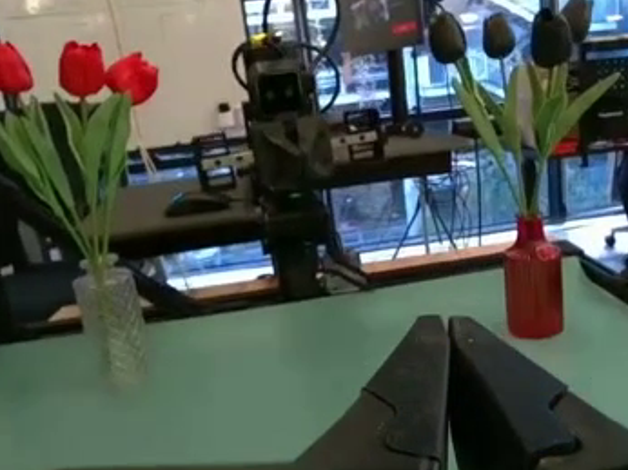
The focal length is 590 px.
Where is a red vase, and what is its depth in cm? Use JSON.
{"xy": [536, 314], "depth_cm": 60.2}
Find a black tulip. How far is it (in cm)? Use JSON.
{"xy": [552, 48], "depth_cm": 46.1}
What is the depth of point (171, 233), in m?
1.065
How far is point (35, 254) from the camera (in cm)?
229.7
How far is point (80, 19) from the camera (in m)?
2.994
